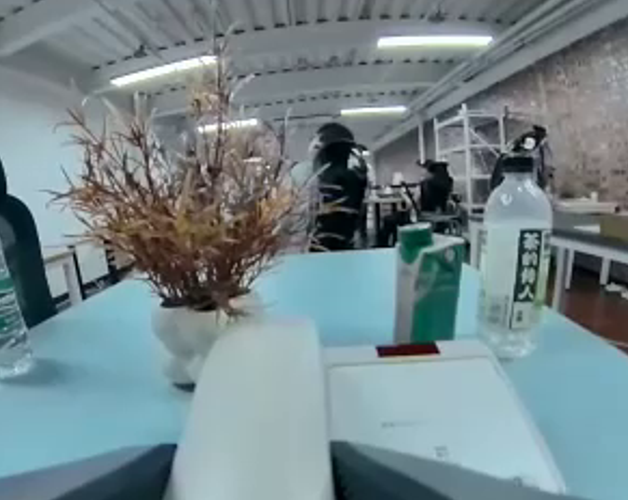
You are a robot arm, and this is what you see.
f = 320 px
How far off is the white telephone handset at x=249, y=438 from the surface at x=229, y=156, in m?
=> 0.201m
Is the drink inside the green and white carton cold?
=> Can't tell from the photo
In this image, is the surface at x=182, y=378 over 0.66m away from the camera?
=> No
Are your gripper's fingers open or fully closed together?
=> Open, with a gap between them
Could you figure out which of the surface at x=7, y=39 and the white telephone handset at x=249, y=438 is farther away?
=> The surface at x=7, y=39
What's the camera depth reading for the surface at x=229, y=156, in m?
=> 0.241m
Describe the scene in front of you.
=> A light blue table holds a white pot of dry-looking reddish-brown plants, a green and white carton, clear plastic bottles and a white device with a long raised part in the foreground. Behind it is a large indoor workspace with ceiling lights, white shelving, other tables and some dark figures or equipment that are hard to make out.
